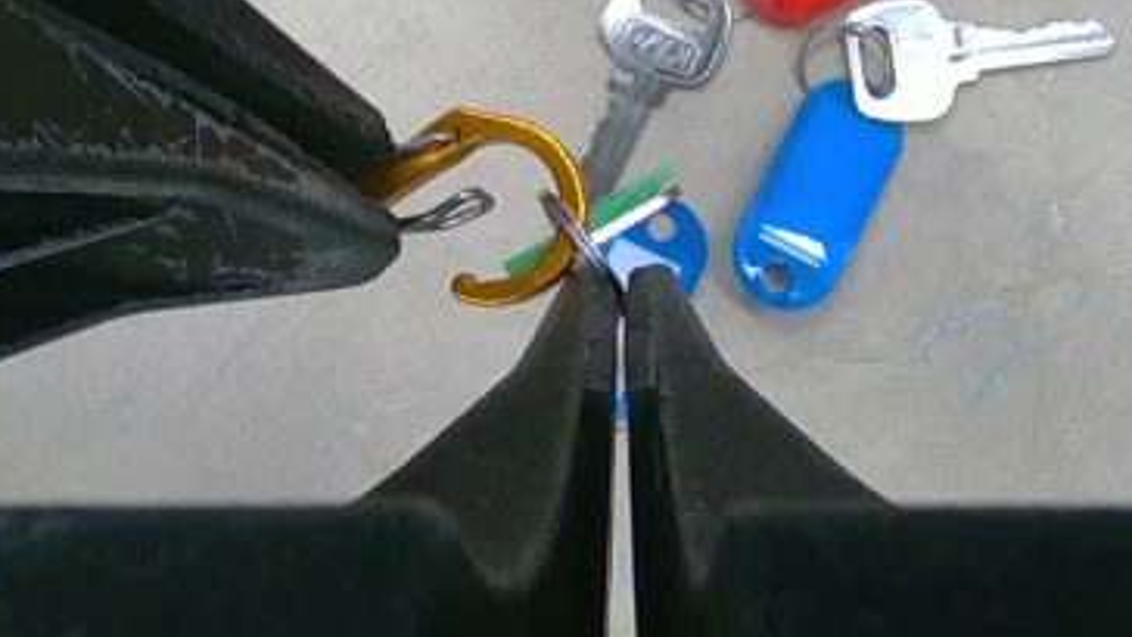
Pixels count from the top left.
Hey, how wide's the blue tag at (828, 175)?
Looks like 2.2 cm.
Longest side of the blue tag at (828, 175) — how long?
Around 4.2 cm, longest side.
When you look at this photo, can you tell me which of the two, the orange clip at (461, 128) or the silver key at (937, 51), is positioned farther away from the camera that took it?
I'd go with the silver key.
How far does the blue tag at (828, 175) lie from the point of view of this shot?
Estimated at 24.0 cm.
